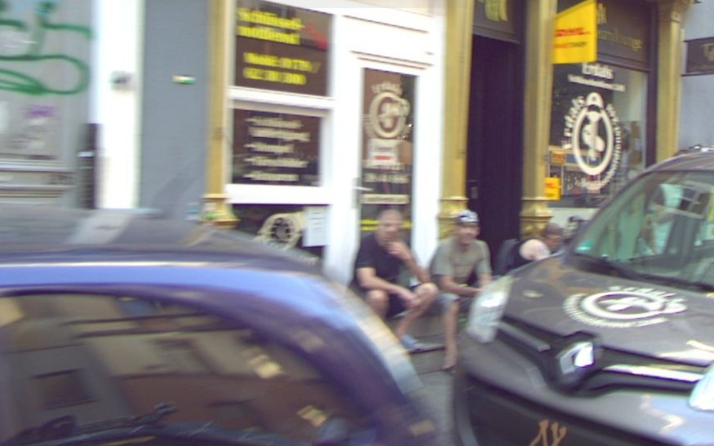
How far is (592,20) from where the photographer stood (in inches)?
290

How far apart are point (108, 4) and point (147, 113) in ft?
2.23

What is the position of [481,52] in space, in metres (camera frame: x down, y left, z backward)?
(-1.63, -1.24, -8.01)

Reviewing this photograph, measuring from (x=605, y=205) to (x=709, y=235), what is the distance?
1.07 m

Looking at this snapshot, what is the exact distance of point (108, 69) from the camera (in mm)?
4951

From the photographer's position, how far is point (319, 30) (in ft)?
20.4

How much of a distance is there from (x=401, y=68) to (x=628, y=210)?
9.32 feet

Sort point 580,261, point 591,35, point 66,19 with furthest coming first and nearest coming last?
point 591,35
point 66,19
point 580,261

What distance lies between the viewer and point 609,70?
342 inches

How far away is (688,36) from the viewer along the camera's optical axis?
9.13 meters

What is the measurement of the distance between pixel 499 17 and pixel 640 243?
12.8 ft

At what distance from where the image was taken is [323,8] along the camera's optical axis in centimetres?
622

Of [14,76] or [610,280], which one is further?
[14,76]

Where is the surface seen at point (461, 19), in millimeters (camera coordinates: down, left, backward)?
(-1672, -899, -6892)

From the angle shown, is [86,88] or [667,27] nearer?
[86,88]

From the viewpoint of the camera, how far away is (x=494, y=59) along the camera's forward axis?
7966 millimetres

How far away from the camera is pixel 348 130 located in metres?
6.42

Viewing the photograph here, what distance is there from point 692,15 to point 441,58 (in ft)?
13.3

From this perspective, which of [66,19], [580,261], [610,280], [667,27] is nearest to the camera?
[610,280]

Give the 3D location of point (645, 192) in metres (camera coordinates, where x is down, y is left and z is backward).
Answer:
(-0.16, -1.59, -4.48)

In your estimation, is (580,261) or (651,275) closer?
(651,275)

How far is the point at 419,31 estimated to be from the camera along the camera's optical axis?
272 inches

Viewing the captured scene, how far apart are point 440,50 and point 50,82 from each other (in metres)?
3.40
